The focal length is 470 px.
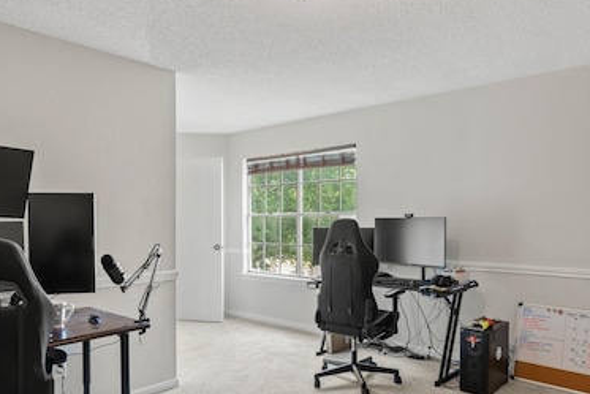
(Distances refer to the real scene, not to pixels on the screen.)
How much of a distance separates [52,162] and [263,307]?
134 inches

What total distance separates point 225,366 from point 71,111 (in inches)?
95.0

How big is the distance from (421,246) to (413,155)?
934 mm

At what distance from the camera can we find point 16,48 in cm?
300

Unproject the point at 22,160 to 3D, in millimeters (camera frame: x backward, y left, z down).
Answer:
(-2741, 1537, -198)

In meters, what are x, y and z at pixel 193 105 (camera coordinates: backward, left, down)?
(-4.92, 1.03, -0.93)

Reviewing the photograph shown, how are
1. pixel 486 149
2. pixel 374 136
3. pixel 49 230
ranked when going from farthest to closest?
pixel 374 136 > pixel 486 149 > pixel 49 230

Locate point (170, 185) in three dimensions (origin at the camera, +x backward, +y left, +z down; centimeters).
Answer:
(-375, 98, -8)

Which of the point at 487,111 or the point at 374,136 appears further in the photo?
the point at 374,136

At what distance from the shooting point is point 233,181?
6.41 metres

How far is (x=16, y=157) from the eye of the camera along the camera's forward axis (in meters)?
2.72

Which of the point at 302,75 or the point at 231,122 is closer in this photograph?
the point at 302,75

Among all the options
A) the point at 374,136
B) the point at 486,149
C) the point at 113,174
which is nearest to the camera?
the point at 113,174

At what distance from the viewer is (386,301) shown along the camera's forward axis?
473 cm

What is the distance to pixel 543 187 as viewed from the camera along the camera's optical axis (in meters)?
3.76

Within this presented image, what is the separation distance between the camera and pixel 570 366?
3397 millimetres

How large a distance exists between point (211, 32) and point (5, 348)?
2.14 m

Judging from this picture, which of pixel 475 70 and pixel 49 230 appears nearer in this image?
pixel 49 230

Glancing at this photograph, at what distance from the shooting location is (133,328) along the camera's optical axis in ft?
8.22

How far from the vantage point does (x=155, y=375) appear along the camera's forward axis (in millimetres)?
3540

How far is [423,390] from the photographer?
3.48 m

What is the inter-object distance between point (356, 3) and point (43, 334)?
7.27ft

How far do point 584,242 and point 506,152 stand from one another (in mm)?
949
